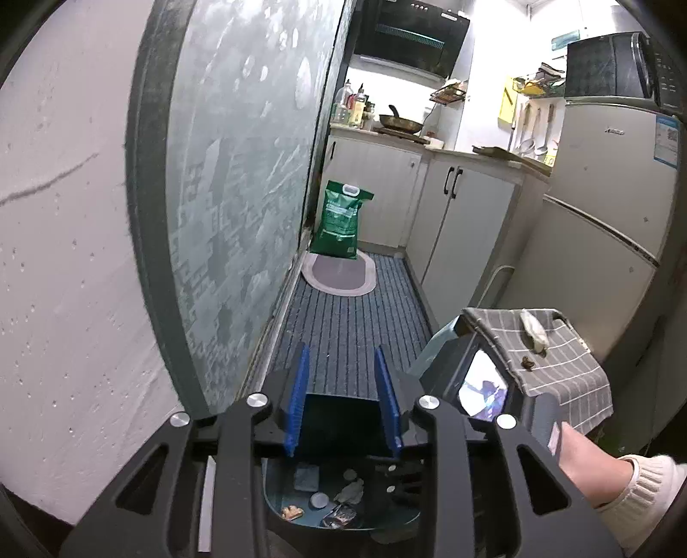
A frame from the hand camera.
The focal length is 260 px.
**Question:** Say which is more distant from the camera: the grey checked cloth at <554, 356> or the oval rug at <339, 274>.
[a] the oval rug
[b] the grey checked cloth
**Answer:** [a]

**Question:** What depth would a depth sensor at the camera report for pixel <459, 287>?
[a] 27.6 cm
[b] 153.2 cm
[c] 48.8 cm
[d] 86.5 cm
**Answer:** [d]

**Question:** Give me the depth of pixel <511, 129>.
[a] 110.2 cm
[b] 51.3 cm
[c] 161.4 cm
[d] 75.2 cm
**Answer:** [a]

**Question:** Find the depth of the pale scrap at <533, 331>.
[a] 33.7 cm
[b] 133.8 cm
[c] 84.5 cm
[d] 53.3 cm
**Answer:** [a]

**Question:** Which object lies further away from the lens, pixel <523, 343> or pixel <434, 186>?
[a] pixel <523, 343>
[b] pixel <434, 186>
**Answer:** [b]

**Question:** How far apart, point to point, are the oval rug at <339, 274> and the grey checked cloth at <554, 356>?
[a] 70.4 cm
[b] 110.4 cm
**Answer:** [b]

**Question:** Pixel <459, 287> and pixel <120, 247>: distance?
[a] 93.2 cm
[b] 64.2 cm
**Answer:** [a]

